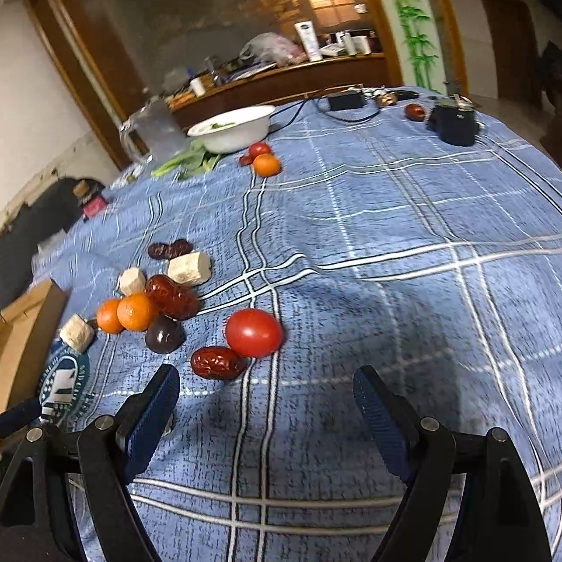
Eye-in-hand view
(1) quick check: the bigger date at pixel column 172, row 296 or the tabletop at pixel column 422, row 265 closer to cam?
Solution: tabletop
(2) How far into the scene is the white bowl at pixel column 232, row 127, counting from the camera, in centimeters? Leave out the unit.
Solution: 34.2
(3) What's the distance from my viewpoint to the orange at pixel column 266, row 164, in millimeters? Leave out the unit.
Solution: 294
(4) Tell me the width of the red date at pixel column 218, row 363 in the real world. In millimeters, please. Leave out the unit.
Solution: 20
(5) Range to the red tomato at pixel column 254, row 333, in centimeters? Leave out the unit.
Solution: 14.7
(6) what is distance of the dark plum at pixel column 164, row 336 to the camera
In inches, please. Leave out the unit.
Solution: 7.0
